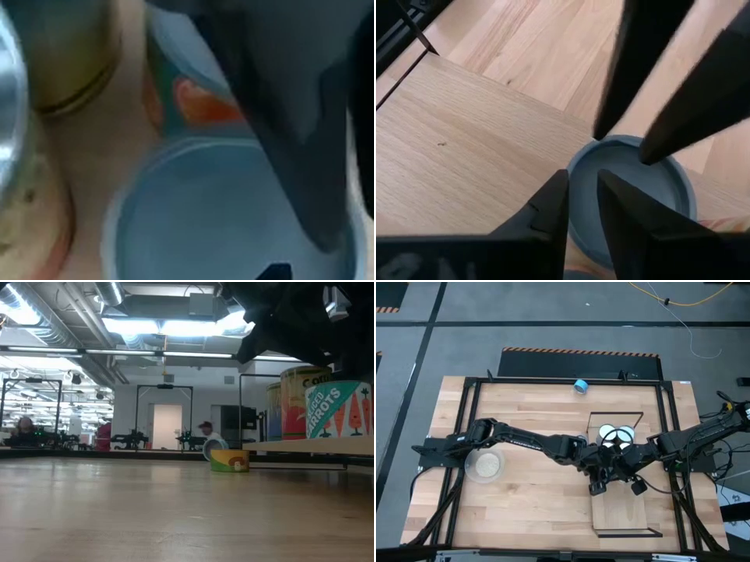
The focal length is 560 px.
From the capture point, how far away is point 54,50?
0.163 meters

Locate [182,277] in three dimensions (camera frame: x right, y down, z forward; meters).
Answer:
(-0.001, 0.033, 0.134)

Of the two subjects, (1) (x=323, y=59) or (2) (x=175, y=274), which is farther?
(2) (x=175, y=274)

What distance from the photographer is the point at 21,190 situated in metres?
0.105

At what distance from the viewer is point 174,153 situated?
14.1 cm

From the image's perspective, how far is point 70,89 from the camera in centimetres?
18.7

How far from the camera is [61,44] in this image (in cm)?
16.2

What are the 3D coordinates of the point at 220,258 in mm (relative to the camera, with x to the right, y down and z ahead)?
(8, 29, 136)

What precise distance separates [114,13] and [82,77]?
23 mm

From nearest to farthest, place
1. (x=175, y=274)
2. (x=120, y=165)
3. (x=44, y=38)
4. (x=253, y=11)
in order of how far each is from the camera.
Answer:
(x=253, y=11)
(x=175, y=274)
(x=44, y=38)
(x=120, y=165)

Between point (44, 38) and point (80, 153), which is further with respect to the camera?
point (80, 153)

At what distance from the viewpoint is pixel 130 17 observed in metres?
0.219

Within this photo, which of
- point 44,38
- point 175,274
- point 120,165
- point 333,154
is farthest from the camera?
point 120,165

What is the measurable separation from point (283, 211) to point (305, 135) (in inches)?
1.96

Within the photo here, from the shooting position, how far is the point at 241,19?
0.075 m

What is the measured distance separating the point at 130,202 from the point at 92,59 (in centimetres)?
6.3

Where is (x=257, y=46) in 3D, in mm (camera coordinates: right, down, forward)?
(10, -13, 80)

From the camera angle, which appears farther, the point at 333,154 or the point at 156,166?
the point at 156,166

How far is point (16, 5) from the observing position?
13.8cm

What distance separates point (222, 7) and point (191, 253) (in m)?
0.081

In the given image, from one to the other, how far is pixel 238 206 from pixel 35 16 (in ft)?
0.220

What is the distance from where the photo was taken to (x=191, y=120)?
15.5 cm
